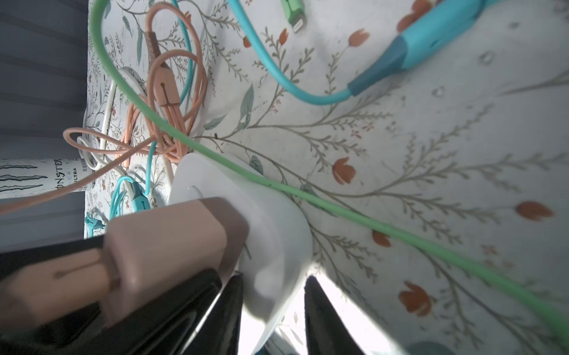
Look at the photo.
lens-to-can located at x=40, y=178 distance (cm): 31.3
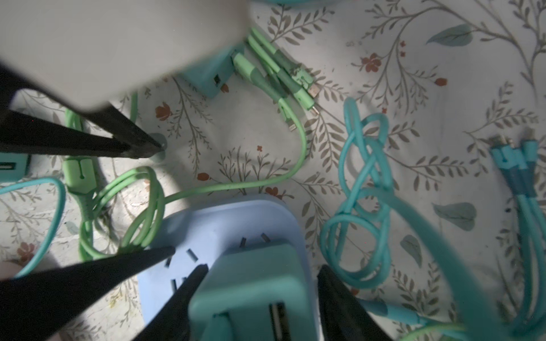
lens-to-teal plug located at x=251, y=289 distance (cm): 6.2
